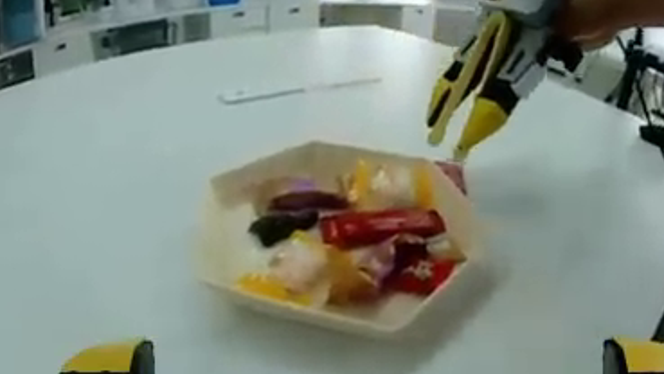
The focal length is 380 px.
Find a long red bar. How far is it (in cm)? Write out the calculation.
Pixel: (382, 227)
Edges: (321, 231), (445, 225)
Size in the image = √((445 − 321)² + (231 − 225)²) = 124 px
True size ≈ 9.6 cm
Distance from the camera = focal length × true size ÷ size in the image = 380 × 9.6 ÷ 124 = 29.4 cm
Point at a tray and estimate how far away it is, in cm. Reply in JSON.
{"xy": [220, 250], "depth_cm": 25.0}
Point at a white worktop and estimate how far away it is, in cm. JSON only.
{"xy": [56, 195], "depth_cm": 29.9}
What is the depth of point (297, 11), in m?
2.466
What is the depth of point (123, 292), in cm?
21.8
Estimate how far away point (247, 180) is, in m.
0.314
